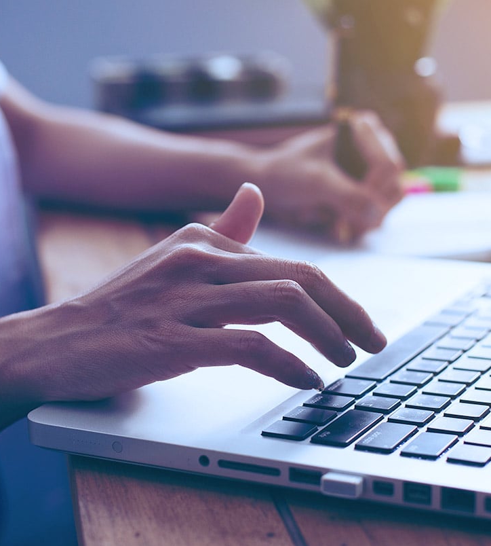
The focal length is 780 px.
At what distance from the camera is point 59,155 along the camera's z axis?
104cm

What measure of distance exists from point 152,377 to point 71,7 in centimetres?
186

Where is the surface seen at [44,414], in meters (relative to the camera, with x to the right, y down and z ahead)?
(-0.11, 0.08, 0.43)

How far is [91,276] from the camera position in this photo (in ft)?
2.47

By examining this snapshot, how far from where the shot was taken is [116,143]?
1.03 m

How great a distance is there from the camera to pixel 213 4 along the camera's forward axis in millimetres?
2167

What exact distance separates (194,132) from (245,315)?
787mm

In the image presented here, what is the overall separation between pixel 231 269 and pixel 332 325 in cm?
7

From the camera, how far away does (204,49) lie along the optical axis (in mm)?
2197

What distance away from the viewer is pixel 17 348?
18.1 inches

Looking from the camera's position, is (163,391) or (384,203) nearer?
(163,391)

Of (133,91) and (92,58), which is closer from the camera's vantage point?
(133,91)

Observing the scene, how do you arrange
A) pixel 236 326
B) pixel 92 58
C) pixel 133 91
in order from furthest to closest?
pixel 92 58 > pixel 133 91 > pixel 236 326

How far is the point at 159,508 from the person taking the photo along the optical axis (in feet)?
1.23

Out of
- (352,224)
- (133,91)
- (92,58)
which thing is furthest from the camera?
(92,58)

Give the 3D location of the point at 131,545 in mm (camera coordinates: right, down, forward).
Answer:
(-51, 122, 346)

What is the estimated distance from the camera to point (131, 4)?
2127mm

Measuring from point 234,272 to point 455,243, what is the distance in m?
0.39

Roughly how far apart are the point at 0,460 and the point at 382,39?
0.76m

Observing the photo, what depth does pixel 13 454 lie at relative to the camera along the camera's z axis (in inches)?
34.8

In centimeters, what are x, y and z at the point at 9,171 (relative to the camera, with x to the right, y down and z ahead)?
(-27, -12, 90)

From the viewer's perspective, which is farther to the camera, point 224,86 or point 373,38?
point 224,86

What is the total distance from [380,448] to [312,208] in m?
0.52
